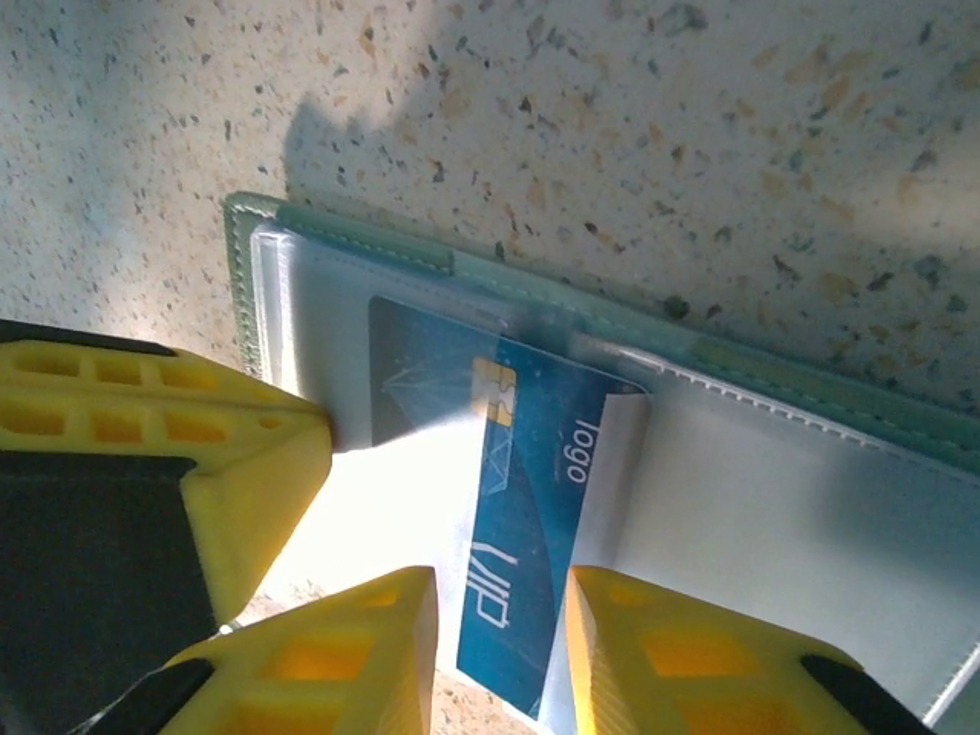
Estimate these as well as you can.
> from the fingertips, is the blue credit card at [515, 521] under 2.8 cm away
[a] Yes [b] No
[a] Yes
